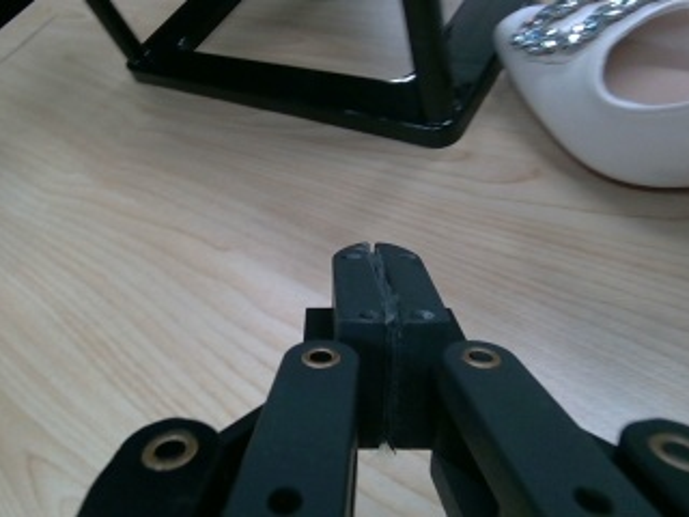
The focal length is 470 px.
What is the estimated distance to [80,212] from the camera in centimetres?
29.0

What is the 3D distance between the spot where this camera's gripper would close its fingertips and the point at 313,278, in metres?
0.104

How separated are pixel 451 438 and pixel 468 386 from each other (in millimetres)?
12

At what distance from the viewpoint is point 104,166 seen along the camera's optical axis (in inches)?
12.12

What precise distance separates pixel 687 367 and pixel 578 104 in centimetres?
10.3

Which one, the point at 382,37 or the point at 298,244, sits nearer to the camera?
the point at 298,244

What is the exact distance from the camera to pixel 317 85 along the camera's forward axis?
270mm

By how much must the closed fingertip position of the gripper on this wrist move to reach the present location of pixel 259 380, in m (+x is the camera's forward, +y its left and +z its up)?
(0.083, 0.042, -0.044)

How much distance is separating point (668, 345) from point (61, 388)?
0.256m

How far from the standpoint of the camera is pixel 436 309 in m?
0.083

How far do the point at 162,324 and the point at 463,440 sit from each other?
0.192m

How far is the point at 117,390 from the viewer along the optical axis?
212mm

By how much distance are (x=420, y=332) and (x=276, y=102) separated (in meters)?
0.231

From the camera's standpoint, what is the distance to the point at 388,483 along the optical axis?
0.528 ft

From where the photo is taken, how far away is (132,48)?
33.6cm

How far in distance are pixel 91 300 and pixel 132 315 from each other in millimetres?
32

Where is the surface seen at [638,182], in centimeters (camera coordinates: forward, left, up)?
(18.7, -11.6, 3.0)

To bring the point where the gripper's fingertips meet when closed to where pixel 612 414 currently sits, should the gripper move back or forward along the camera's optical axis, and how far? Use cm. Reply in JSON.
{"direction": "forward", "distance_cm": 4.1}

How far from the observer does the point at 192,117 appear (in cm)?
30.8

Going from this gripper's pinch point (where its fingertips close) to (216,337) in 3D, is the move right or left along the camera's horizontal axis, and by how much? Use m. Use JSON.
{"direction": "left", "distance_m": 0.065}

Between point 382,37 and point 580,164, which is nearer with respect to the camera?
point 580,164

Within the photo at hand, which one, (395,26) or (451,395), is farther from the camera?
(395,26)

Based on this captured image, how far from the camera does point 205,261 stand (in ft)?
0.781

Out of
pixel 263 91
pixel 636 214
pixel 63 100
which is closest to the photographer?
pixel 636 214

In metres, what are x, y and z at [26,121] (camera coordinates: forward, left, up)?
(0.372, 0.258, 0.111)

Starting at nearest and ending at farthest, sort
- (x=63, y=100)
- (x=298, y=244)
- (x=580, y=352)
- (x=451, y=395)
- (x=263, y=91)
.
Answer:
(x=451, y=395)
(x=580, y=352)
(x=298, y=244)
(x=263, y=91)
(x=63, y=100)

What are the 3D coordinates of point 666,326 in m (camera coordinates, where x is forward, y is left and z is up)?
(0.162, -0.111, -0.023)
